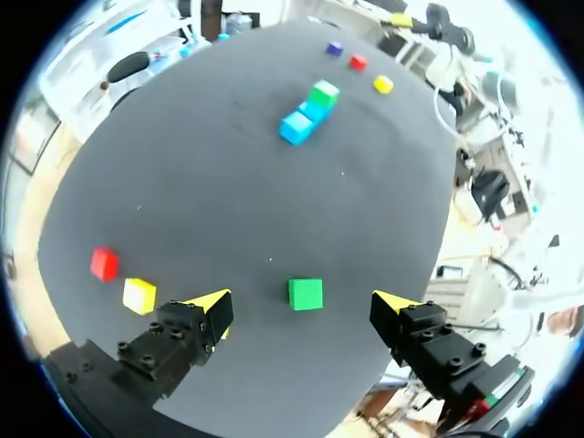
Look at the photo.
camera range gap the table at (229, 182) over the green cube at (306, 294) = 3.9 centimetres
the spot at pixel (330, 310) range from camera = 21.3 centimetres
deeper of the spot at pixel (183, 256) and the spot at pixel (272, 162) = the spot at pixel (272, 162)
